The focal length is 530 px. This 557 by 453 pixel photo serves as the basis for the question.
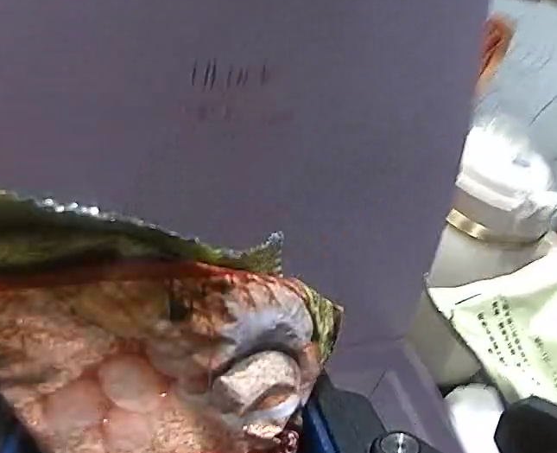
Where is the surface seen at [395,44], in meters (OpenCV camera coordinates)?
(0.049, -0.070, 0.199)

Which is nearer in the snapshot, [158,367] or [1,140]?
[158,367]

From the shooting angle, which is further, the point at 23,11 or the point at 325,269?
the point at 325,269

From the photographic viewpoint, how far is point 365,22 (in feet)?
0.62

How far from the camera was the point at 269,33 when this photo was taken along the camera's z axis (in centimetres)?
18.0

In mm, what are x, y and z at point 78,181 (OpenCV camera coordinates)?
(-72, -16, 183)

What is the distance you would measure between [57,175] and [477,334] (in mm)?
147

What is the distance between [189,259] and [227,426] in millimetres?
28

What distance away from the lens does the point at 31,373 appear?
0.252 ft

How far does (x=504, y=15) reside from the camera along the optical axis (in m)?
0.66

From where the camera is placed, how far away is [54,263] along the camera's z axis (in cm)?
7.9

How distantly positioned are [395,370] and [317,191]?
5.38 inches

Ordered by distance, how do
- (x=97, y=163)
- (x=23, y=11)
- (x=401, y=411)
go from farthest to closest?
(x=401, y=411) > (x=97, y=163) > (x=23, y=11)

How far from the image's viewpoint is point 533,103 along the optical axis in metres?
0.59

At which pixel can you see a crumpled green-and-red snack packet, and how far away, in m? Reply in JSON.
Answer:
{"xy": [149, 358], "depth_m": 0.081}

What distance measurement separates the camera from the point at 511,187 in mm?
261

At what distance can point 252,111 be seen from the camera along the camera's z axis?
19.3 centimetres

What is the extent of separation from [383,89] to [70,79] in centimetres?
12.1
